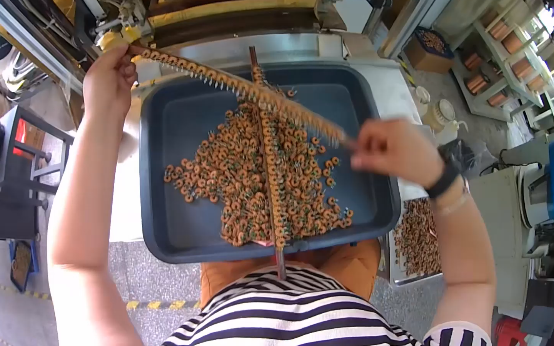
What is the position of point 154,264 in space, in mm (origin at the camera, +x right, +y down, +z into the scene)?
(-646, 480, 1054)

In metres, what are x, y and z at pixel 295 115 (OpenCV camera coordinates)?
(0.021, -0.067, 0.265)

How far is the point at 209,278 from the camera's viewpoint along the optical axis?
19.35 inches

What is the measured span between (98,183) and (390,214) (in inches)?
15.73

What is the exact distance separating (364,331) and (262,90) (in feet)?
0.934

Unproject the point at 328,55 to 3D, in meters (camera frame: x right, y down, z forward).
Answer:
(0.120, -0.263, 0.469)

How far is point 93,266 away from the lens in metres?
0.188

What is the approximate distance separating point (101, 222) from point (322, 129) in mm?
287

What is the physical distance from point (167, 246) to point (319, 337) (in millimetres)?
241

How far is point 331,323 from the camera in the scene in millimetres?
195

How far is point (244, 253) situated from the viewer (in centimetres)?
30.3

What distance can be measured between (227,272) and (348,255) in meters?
0.342

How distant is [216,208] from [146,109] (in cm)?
20.2

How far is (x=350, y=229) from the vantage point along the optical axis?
343 mm

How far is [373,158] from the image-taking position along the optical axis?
0.870ft

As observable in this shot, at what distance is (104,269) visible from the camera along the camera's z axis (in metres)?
0.204

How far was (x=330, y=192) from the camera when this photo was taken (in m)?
0.361

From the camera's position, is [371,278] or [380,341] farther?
[371,278]

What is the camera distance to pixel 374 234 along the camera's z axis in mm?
323
